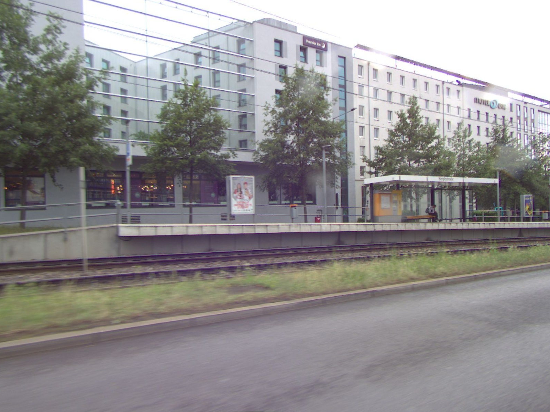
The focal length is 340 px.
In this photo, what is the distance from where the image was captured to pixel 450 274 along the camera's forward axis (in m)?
7.71

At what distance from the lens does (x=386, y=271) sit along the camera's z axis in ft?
24.4

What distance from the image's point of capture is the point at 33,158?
67.4ft

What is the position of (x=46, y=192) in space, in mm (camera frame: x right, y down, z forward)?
(-20246, -1134, 29005)

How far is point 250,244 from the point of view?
50.4ft

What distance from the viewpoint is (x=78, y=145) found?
2101 cm

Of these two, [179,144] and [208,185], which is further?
[208,185]

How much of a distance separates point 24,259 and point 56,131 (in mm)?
13372

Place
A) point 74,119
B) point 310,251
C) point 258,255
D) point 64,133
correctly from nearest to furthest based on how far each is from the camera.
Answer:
1. point 258,255
2. point 310,251
3. point 74,119
4. point 64,133

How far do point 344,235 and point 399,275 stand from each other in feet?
36.7

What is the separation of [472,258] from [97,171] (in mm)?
31432

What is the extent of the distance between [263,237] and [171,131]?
14.5 meters

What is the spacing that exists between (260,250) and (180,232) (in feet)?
10.8

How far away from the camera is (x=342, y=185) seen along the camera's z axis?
1786 inches

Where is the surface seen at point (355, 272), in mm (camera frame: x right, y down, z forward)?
(1682, 1341, 7171)

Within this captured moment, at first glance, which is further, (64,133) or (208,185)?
(208,185)

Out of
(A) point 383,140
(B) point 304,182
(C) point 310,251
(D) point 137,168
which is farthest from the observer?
(A) point 383,140

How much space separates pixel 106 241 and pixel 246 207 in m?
6.96

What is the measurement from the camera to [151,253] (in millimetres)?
11710

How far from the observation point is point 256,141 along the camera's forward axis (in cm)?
3832

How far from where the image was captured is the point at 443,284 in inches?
281

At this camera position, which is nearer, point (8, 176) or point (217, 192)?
point (8, 176)

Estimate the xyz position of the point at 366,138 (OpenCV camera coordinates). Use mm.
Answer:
(12648, -9004, 47882)
